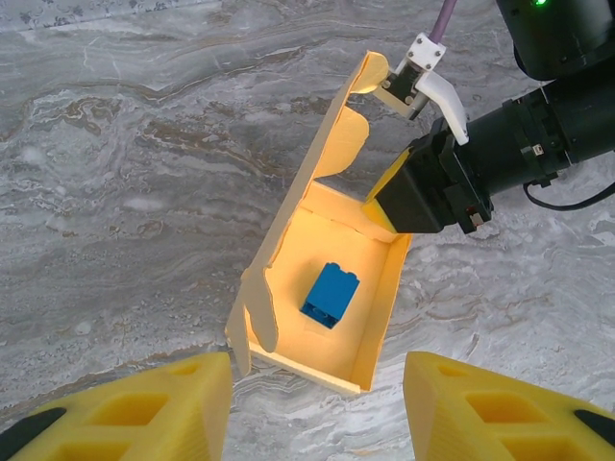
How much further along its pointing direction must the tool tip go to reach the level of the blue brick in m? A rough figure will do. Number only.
0.18
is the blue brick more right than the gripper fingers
yes
